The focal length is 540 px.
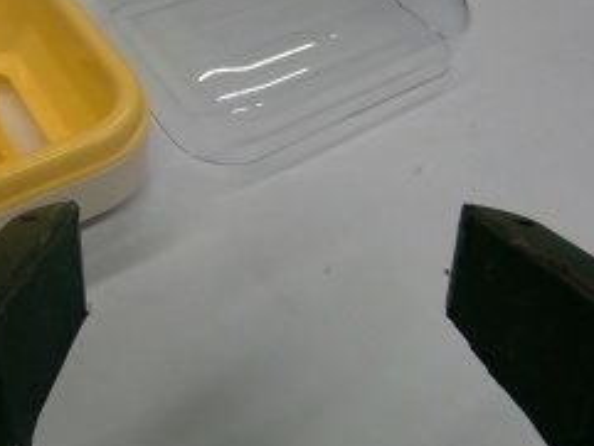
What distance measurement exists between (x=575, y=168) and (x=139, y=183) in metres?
0.16

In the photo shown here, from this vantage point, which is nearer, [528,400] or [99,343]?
[528,400]

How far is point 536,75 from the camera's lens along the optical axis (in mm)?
236

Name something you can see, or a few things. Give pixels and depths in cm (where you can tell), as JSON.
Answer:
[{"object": "yellow soap dish", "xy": [99, 97], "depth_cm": 14.7}, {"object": "clear plastic lid", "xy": [284, 43]}]

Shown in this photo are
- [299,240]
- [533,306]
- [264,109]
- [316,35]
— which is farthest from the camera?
[316,35]

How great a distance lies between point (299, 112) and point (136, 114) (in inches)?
2.95

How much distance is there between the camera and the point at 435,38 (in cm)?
23.6

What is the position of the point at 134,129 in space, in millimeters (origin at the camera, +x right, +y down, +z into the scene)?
(-43, -25, 135)

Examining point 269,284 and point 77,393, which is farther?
point 269,284

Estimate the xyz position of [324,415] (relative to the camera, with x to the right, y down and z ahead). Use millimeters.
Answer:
(6, 48, 138)

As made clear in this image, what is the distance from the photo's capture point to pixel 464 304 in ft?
0.32

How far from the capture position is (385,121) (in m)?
0.20

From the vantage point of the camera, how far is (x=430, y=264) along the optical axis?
171 mm

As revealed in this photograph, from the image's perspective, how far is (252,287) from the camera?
15.3 cm

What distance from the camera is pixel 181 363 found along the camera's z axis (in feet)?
0.45

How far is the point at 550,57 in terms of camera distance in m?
0.24

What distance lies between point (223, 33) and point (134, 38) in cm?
3.6

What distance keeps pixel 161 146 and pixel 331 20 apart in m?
0.10
